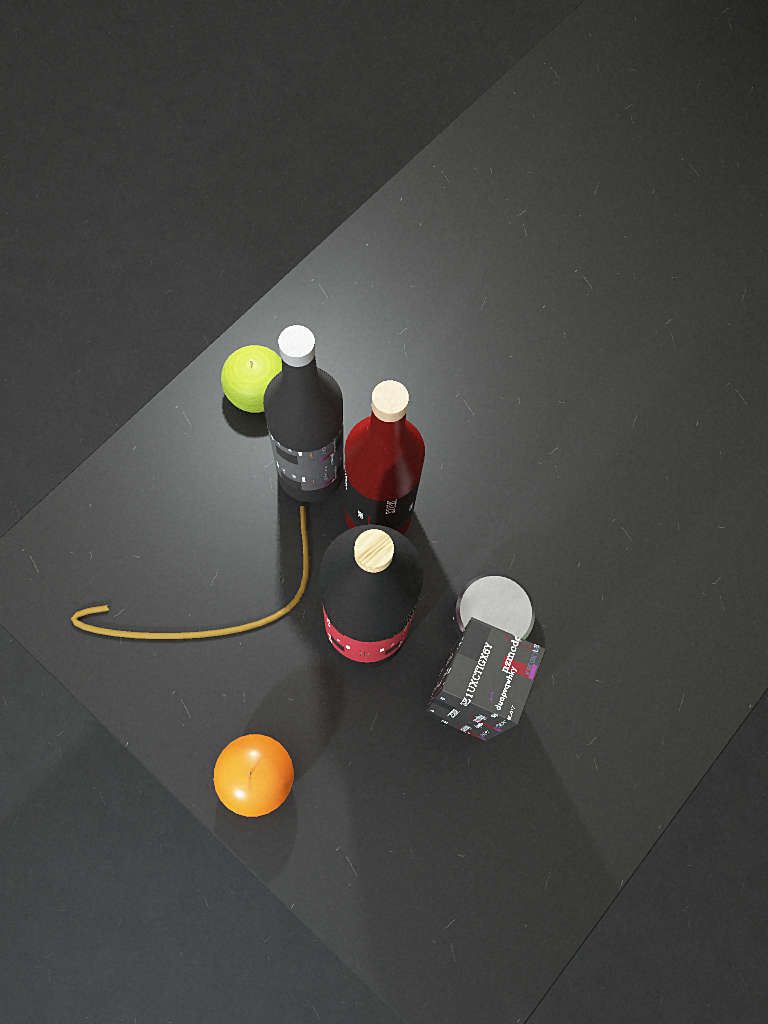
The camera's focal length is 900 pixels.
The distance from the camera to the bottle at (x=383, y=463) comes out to 0.810 m.
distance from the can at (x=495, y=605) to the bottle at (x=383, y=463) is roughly 0.238 m
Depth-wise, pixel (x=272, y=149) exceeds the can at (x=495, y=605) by 1.041 m.
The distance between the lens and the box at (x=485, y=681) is 0.773 m.
